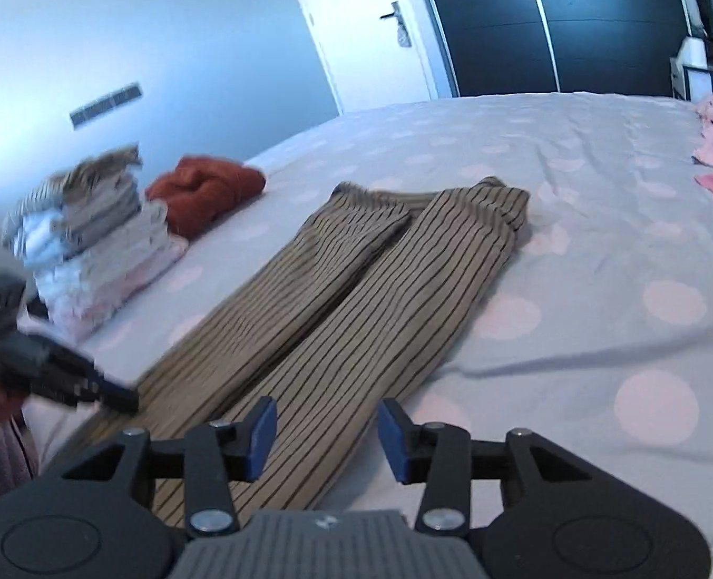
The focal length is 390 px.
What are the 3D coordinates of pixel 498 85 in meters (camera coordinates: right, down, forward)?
(0.900, -1.278, 2.123)

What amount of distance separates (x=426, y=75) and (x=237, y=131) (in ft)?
4.196

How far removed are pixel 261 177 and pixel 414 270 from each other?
0.625 meters

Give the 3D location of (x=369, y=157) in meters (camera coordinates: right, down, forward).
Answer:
(0.035, -0.322, 0.930)

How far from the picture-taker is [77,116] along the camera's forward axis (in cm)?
148.3

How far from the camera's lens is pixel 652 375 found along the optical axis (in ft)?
0.767

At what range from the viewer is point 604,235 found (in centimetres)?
40.4

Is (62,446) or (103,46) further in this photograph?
(103,46)

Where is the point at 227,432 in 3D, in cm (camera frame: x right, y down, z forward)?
(-3.3, 3.7, 9.4)

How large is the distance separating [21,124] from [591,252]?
2193mm

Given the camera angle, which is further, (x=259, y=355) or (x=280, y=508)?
(x=259, y=355)

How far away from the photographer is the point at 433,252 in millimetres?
405

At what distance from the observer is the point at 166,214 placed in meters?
0.713

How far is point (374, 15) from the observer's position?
220.4 cm

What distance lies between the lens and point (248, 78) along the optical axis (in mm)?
2239

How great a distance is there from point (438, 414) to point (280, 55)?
279.9cm

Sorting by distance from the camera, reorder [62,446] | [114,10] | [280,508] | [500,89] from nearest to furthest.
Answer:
1. [280,508]
2. [62,446]
3. [114,10]
4. [500,89]

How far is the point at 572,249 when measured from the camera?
401 millimetres

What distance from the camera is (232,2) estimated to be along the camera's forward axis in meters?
1.994

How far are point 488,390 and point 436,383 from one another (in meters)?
0.042

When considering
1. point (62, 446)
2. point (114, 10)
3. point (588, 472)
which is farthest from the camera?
point (114, 10)

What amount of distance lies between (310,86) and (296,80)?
143 mm
